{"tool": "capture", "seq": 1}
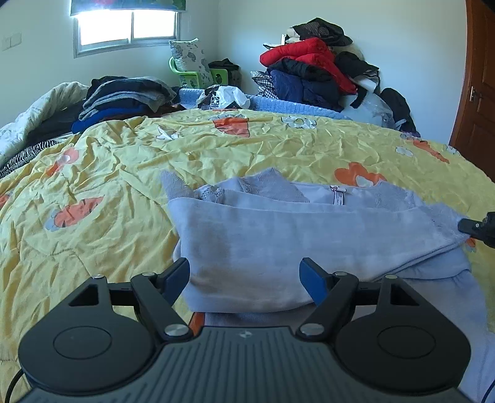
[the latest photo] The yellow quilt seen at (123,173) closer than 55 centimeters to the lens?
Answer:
yep
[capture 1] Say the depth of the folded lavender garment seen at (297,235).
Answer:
Estimated at 22.3 centimeters.
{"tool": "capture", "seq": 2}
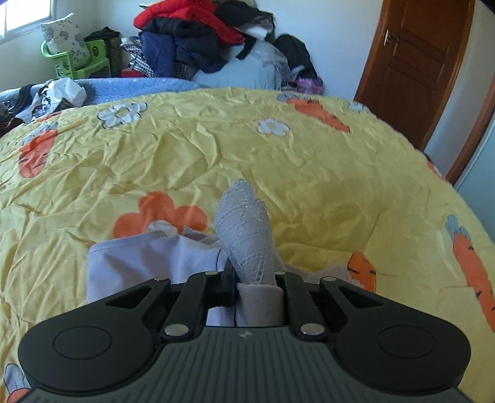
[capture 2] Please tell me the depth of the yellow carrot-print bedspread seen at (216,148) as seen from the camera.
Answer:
Roughly 31.7 centimeters.
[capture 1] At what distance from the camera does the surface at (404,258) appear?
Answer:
It's 19.6 centimeters away.
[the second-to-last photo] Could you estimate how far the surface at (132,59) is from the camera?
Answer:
That's 157.6 centimeters.
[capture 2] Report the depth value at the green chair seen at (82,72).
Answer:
Close to 113.4 centimeters.
